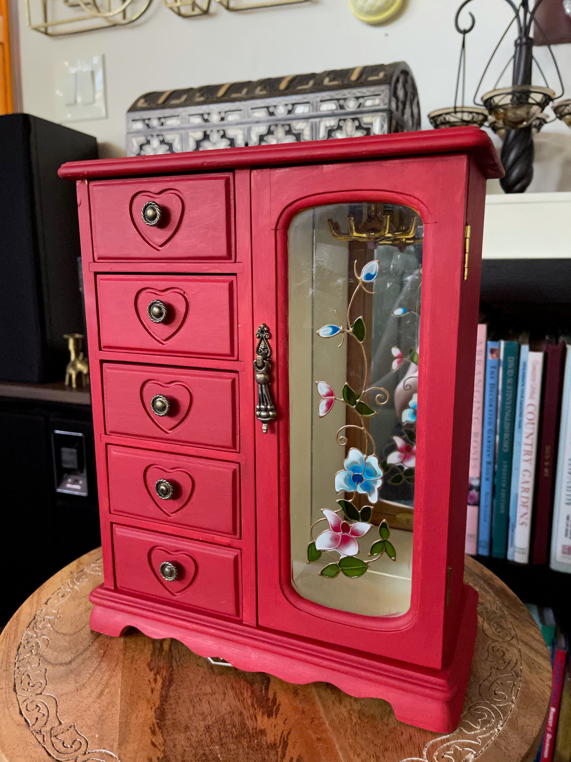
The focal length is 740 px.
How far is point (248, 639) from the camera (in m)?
0.745
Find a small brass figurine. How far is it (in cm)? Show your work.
Pixel: (76, 362)
Edges: (74, 333), (77, 387)
Apparent size = sqrt((77 - 74)**2 + (387 - 333)**2) = 54 px
Actual size ~ 8.1 cm
Distance = focal length * actual size / apparent size = 740 * 8.1 / 54 = 111.0 cm
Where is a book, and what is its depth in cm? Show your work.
Pixel: (477, 444)
Edges: (472, 554), (481, 323)
Apparent size = sqrt((481 - 472)**2 + (554 - 323)**2) = 231 px
Actual size ~ 29.9 cm
Distance = focal length * actual size / apparent size = 740 * 29.9 / 231 = 95.8 cm
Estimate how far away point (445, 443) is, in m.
0.660
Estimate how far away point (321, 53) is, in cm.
106.0
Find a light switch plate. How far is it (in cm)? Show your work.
Pixel: (80, 89)
Edges: (77, 121), (84, 58)
Apparent size = sqrt((84 - 77)**2 + (121 - 58)**2) = 63 px
Actual size ~ 10.5 cm
Distance = focal length * actual size / apparent size = 740 * 10.5 / 63 = 123.3 cm
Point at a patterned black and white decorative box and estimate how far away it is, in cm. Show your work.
Pixel: (276, 110)
Edges: (127, 128), (417, 93)
Apparent size = sqrt((417 - 127)**2 + (128 - 93)**2) = 292 px
Actual size ~ 29.6 cm
Distance = focal length * actual size / apparent size = 740 * 29.6 / 292 = 75.0 cm
